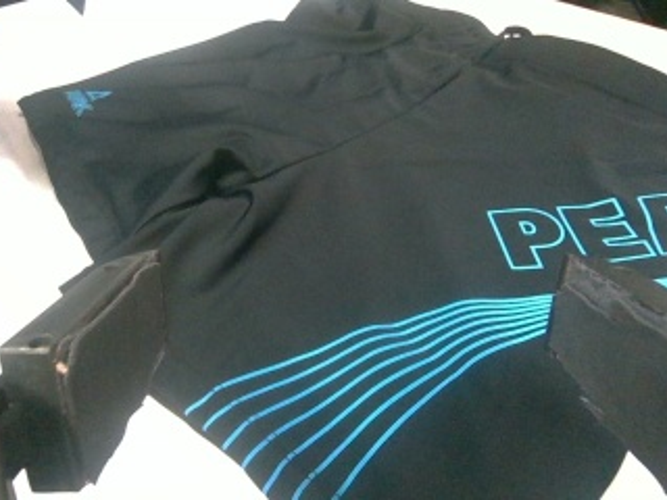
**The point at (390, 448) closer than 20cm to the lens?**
Yes.

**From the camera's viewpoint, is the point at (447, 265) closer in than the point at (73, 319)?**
No.

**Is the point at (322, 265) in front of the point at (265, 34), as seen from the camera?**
Yes.

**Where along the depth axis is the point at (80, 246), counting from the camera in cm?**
22.9cm.

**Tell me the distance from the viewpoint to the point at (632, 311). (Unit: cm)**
7.4cm.

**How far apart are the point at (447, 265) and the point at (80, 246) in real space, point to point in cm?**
18.6cm.

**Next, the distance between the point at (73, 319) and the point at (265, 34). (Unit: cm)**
36.9cm.

